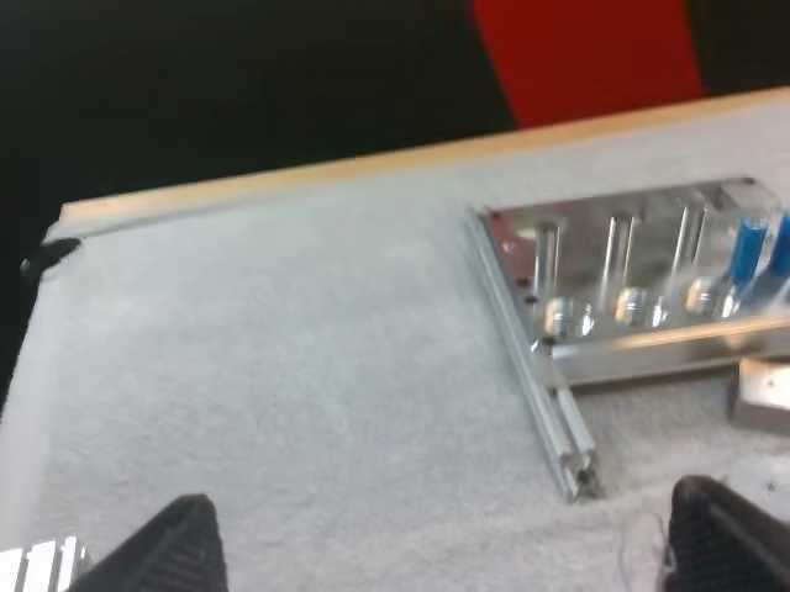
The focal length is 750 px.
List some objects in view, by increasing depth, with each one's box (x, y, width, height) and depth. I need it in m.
silver metal block: [0, 536, 90, 56], 0.450 m
silver metal block: [732, 359, 58, 75], 0.497 m
blue cylinder: [728, 217, 40, 70], 0.526 m
silver metal tray: [469, 178, 321, 322], 0.553 m

